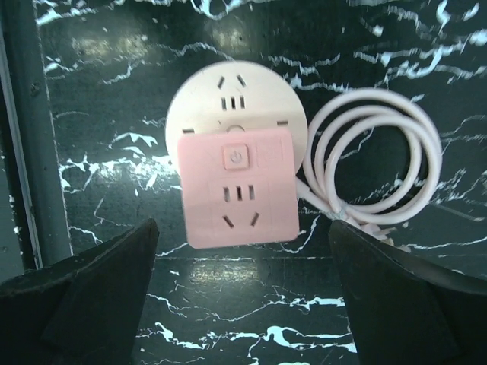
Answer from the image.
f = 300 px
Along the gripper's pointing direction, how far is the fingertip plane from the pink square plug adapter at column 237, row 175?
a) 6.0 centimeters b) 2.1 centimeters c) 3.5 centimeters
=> b
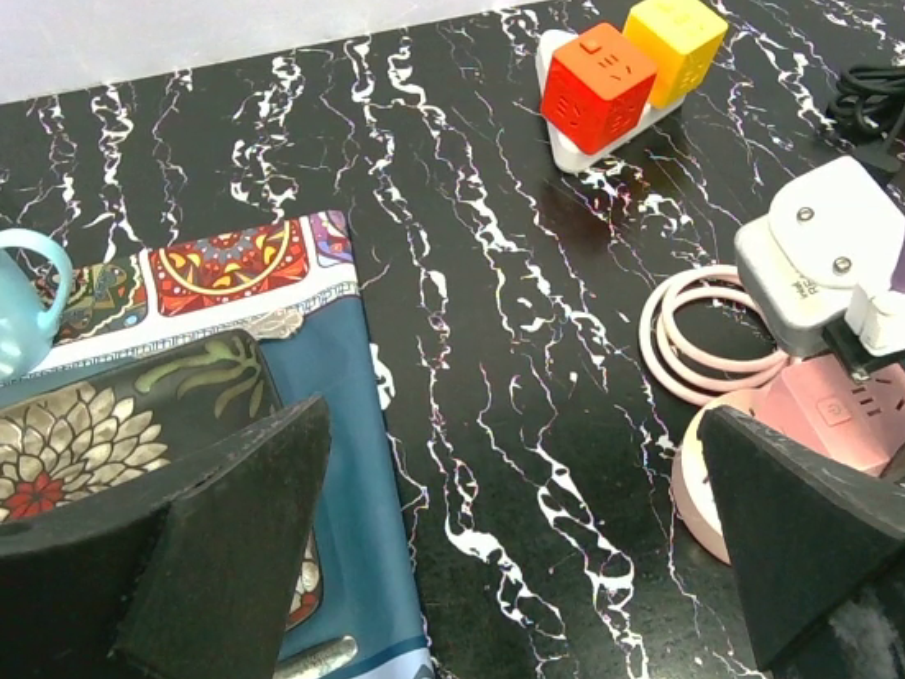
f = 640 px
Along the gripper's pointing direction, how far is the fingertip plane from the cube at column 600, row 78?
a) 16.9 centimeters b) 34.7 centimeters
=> b
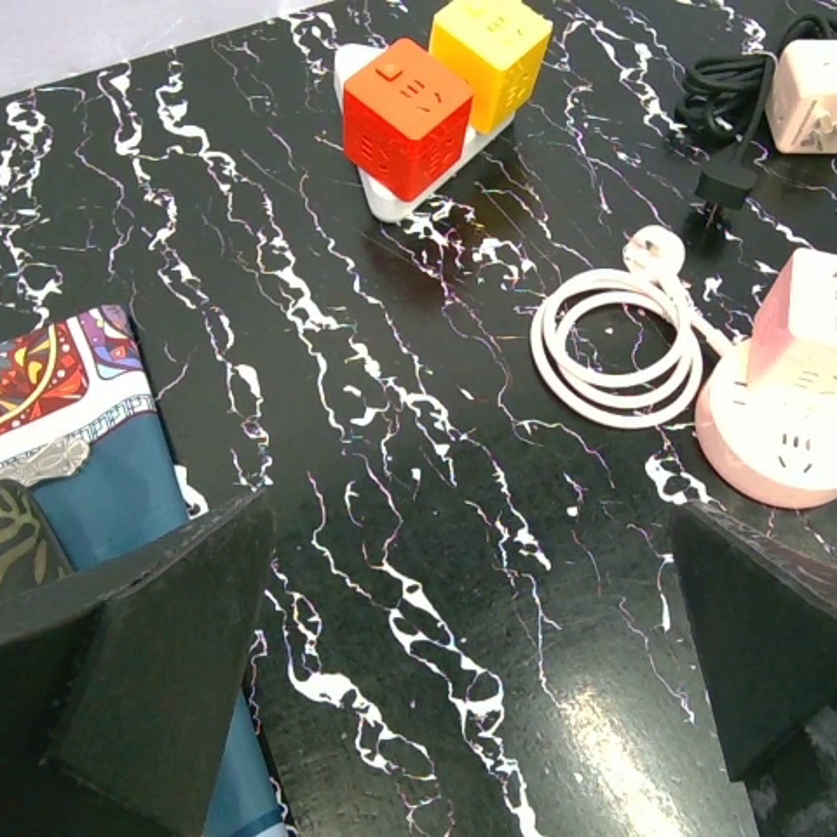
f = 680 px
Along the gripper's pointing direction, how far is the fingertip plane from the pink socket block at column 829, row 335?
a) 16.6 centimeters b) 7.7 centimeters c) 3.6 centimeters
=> a
